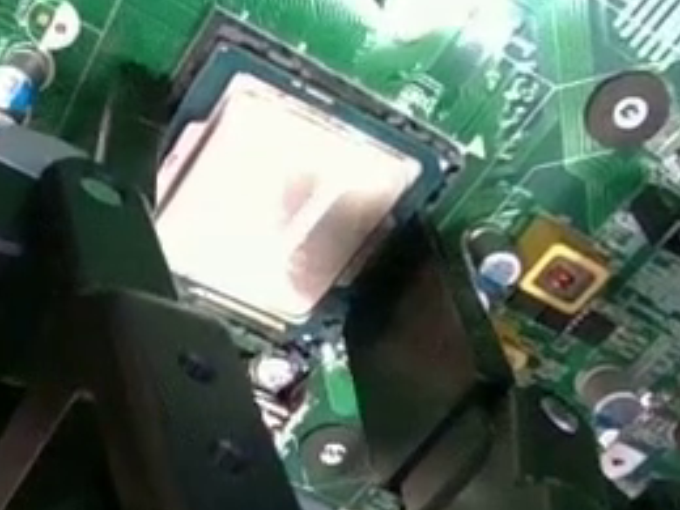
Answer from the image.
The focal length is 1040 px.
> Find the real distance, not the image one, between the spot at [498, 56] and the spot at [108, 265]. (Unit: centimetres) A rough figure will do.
They're about 7 centimetres apart.
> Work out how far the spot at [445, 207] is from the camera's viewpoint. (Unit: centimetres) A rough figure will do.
Depth: 16 centimetres.
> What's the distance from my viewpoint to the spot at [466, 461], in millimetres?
About 121 millimetres from the camera.
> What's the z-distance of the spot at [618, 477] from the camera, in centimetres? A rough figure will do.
Somewhere near 20 centimetres.
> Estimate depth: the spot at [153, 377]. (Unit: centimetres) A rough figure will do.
Around 8 centimetres.
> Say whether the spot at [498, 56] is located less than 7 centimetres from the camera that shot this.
No.
